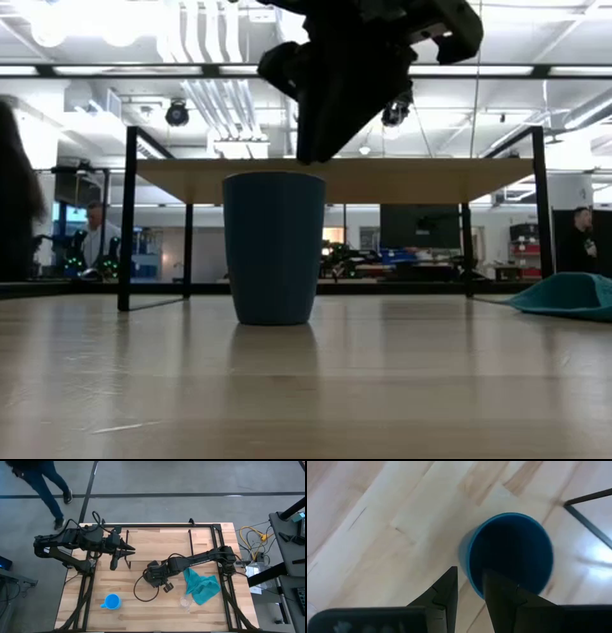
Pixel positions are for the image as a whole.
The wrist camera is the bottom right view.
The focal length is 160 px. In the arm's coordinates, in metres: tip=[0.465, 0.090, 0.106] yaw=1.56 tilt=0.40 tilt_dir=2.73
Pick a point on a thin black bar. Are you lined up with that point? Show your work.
Thin black bar: at (589, 498)
Spot straight below the gripper: (453, 560)
Offset right in the picture ≈ 0.187 m
Offset up in the picture ≈ 0.089 m
Picture right, in the arm's axes = (cos(yaw), sin(yaw)) = (cos(1.56), sin(1.56)) = (0.011, 1.000)
Picture up, in the arm's axes = (-sin(yaw), cos(yaw)) = (-1.000, 0.011)
Move = offset right * picture right + offset up * picture up = 0.187 * (0.011, 1.000) + 0.089 * (-1.000, 0.011) = (-0.087, 0.188) m
New position = tip + move = (0.465, 0.090) + (-0.087, 0.188) = (0.378, 0.278) m
Length of the move = sqrt((-0.087)^2 + 0.188^2) = 0.207 m
Lined up (within 0.02 m)? 0.207 >= 0.02, so no
